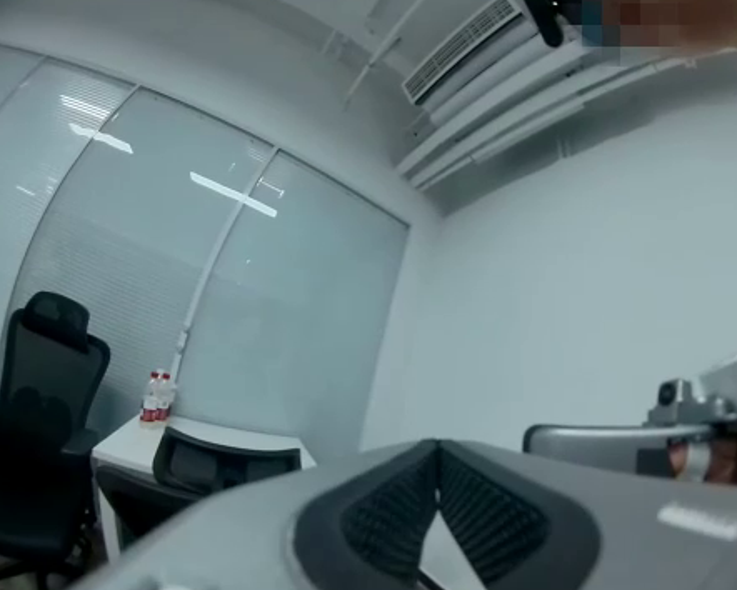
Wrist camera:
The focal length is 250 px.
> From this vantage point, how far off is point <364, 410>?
About 1.476 meters
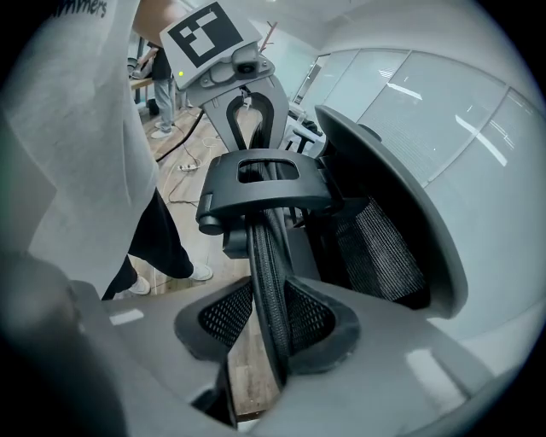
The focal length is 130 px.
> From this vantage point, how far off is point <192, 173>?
About 1.195 meters
